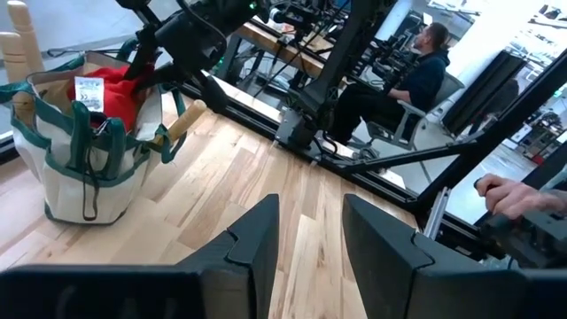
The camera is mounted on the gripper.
Input: Does the bag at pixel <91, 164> appear on the left or right relative to the tool tip?
Output: Left
Input: How far do I shift left or right to line up with the wooden handle at pixel <191, 114>? Roughly is fine. Say it as you would aloud.
Output: Left: twelve centimetres
Input: In the direction the fingers point, how far is the wooden handle at pixel <191, 114> ahead of the jaws? Roughly is fine. Say it as you would aloud.
Output: Twenty-four centimetres
